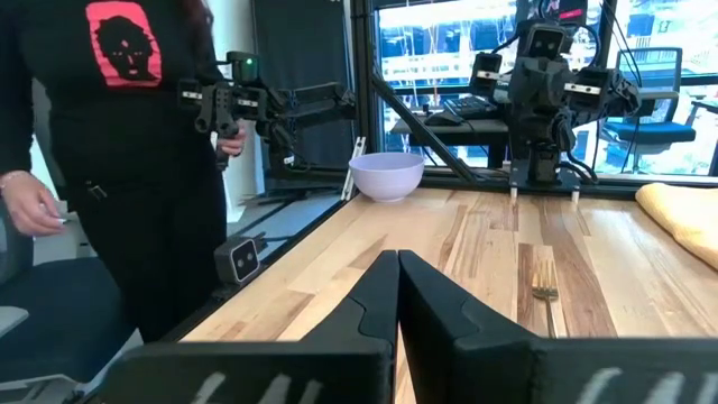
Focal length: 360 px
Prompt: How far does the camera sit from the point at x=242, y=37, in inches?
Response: 115.5 inches.

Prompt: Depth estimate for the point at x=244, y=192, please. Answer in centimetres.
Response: 320.5 centimetres.

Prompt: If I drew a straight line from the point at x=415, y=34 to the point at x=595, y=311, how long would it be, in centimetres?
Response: 337.4 centimetres.

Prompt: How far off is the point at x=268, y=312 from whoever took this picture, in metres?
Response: 0.400 metres.

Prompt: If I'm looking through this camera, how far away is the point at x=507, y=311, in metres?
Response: 0.382 metres.

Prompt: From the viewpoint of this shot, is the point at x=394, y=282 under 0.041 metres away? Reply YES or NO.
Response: NO.

